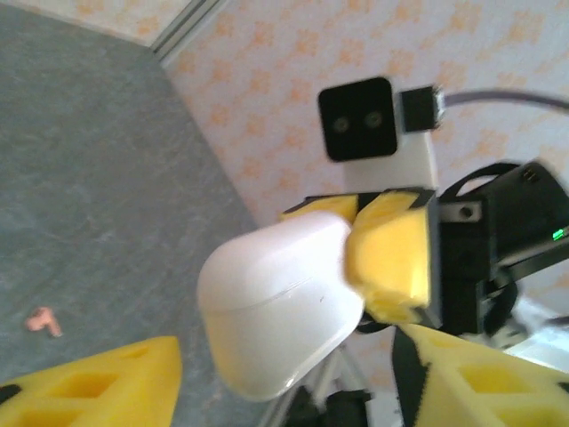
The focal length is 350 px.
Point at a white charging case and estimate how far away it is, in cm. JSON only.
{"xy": [279, 306], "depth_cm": 8.8}
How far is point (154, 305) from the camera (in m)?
0.454
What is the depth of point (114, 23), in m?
0.661
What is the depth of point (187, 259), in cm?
54.2
